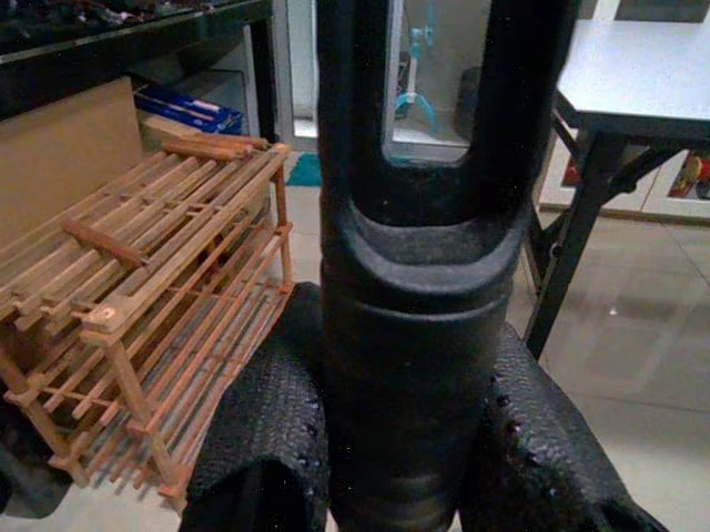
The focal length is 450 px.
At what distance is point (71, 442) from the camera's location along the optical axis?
0.782m

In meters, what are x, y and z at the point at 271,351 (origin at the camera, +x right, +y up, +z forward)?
(-0.013, -0.014, 0.069)

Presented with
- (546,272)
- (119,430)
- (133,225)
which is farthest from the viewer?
(119,430)

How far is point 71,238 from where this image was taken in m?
0.664

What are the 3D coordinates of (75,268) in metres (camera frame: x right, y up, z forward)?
(-0.387, -0.007, 0.614)

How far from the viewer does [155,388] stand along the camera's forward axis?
67.4 centimetres

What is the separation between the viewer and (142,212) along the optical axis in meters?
0.738

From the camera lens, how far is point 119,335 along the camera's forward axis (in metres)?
0.543

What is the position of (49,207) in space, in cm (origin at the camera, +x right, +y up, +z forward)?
(-53.0, 9.7, 76.5)

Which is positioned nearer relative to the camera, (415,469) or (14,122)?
(415,469)

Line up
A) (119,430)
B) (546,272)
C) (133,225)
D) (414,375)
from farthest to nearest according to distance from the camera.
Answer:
1. (119,430)
2. (133,225)
3. (546,272)
4. (414,375)

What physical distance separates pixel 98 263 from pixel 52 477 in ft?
1.436

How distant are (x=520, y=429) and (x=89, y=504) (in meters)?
0.984

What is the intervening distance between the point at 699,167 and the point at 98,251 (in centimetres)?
177.2

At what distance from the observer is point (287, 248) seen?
1.094 meters

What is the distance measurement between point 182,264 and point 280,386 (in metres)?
0.628

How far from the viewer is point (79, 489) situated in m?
0.819

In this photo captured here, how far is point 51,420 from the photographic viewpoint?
0.729m

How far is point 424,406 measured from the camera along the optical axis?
5.7 cm

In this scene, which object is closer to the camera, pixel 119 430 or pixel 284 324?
pixel 284 324

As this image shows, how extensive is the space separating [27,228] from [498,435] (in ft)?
2.856

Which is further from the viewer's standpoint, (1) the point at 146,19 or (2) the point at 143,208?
(1) the point at 146,19

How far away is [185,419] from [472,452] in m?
0.951
